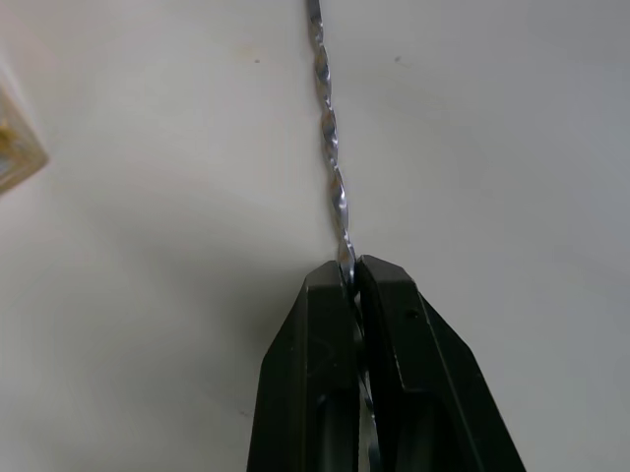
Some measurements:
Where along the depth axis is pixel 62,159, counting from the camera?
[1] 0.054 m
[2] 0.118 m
2
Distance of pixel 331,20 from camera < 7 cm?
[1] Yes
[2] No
2
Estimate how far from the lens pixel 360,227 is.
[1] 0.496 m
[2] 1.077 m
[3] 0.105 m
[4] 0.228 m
3
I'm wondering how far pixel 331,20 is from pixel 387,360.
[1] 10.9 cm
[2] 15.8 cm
1
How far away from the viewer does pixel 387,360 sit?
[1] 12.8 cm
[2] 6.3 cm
2
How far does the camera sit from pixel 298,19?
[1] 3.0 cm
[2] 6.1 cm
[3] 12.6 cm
3
